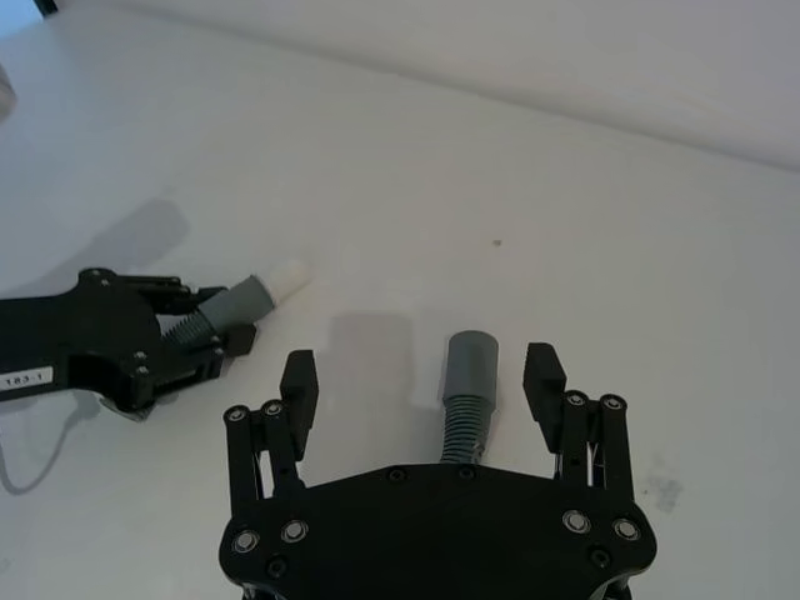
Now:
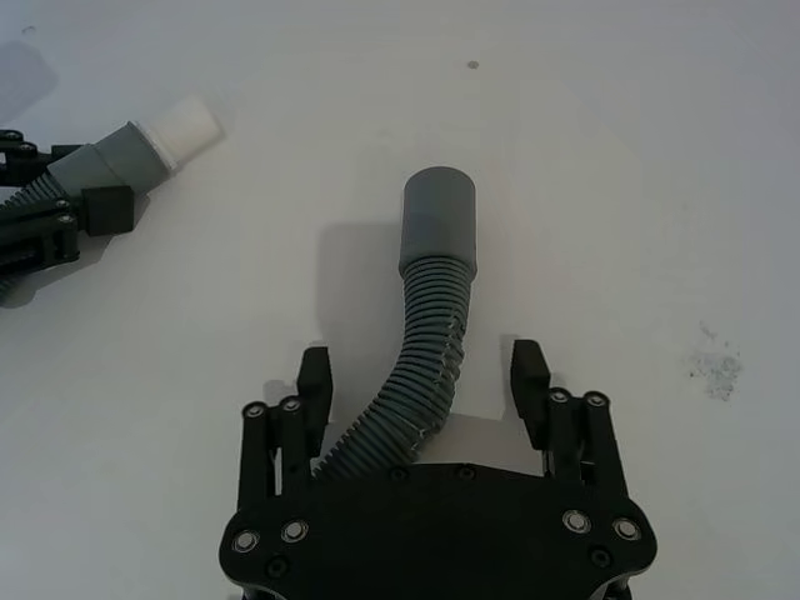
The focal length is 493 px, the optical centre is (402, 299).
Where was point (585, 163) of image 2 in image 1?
[570, 339]
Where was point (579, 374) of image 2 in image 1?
hidden
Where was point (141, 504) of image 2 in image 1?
hidden
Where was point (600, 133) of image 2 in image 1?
[581, 317]
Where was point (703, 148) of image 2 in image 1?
[654, 333]
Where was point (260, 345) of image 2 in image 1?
[333, 462]
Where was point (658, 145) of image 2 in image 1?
[622, 329]
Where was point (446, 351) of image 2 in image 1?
hidden
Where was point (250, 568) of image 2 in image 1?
on the gripper
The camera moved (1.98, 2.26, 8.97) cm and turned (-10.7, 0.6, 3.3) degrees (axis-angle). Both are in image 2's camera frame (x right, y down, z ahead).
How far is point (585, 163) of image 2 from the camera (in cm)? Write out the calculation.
Same point in image 1: (570, 339)
Lens distortion: small
Corrected for the turn = (570, 339) rotated by (10.7, -0.6, -3.3) degrees = (564, 237)
Disparity in y = 237 − 163 = 74 px
Pixels from centre = 237 − 299 = -62 px
Depth = (focal length × move down − pixels from centre × move ahead) ÷ disparity = (493 × 2.26 − (-62) × 8.97) ÷ 74 = (1114.18 − (-556.14)) ÷ 74 = 1670.32 ÷ 74 = 22.6 cm
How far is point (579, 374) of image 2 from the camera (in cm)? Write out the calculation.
Same point in image 1: hidden, so can't triangulate
Depth by eye ≈ 18.9 cm
